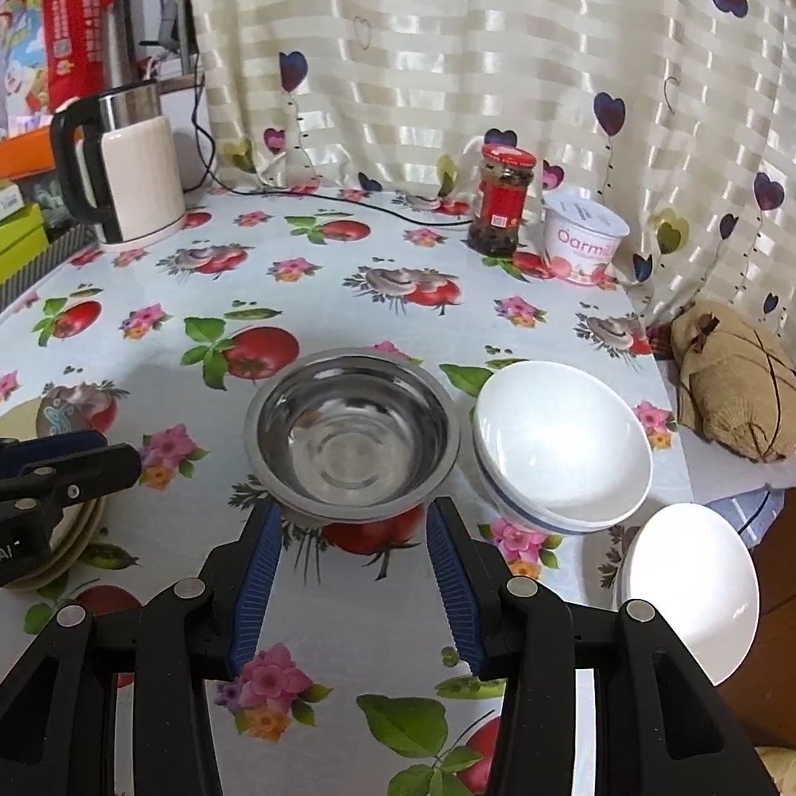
> If the robot kept only the right half of the image, would the kettle still be visible?
A: no
B: yes
A
> To put a marker next to the red-lidded jar on the side farthest from the kettle, should it go on the right or left of the red-lidded jar in the photo?
A: left
B: right
B
